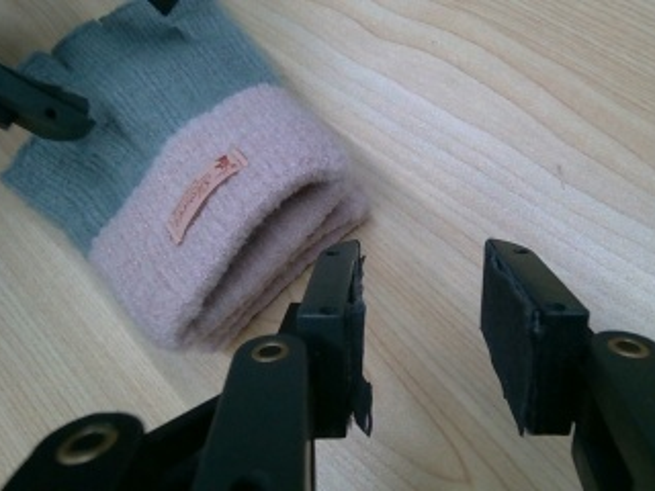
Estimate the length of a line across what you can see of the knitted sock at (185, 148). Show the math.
True span ≈ 9.6 cm
Edge pixels: (79, 246), (269, 72)
Span in pixels = √((269 - 79)² + (246 - 72)²) = 258 px
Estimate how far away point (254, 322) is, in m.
0.156
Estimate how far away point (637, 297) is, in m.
0.144
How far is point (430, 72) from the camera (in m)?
0.181
